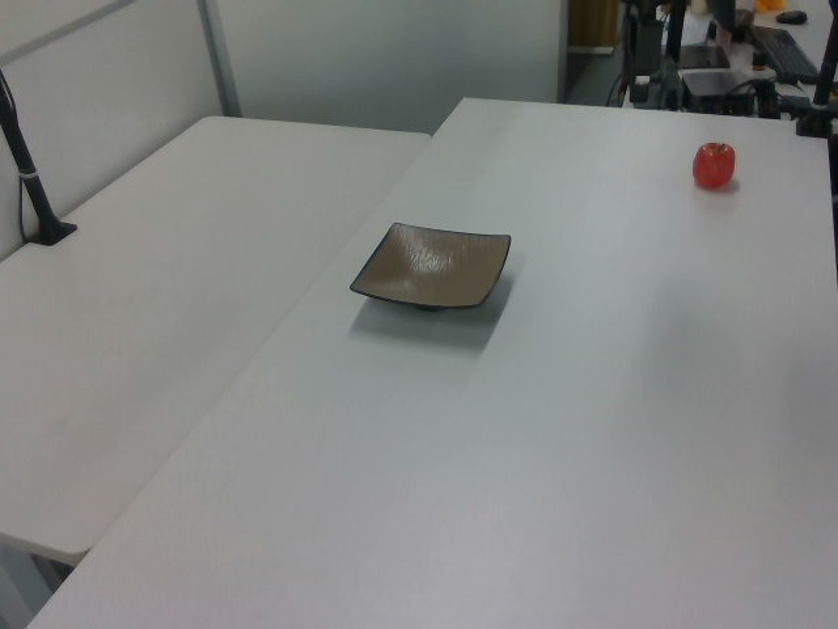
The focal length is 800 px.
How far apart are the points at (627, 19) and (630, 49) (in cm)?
5.4
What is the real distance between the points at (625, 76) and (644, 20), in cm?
12.4
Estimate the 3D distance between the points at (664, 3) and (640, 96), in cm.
11.1
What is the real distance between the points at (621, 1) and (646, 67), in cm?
8.9
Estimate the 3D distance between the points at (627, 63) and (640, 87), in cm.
10.0
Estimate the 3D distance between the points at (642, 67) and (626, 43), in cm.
11.1
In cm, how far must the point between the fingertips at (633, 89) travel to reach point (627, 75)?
4.4
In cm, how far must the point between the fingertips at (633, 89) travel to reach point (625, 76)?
4.4
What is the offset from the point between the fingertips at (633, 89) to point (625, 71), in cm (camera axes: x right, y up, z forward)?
-0.3, 3.4, 3.0
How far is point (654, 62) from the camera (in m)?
0.970
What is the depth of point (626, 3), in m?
0.979
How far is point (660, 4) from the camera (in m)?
0.969
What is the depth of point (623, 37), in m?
1.054
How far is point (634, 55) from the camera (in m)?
0.995
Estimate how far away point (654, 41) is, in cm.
95.9
